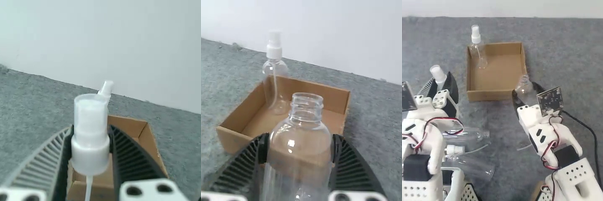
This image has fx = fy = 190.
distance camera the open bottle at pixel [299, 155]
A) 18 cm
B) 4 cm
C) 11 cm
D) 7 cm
C)
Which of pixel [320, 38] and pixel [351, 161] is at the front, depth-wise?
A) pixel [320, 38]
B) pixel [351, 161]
B)
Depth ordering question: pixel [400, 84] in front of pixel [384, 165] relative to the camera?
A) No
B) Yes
A)
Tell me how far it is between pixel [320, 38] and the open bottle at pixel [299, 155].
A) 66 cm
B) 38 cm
B)
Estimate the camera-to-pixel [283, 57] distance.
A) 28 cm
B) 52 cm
B)
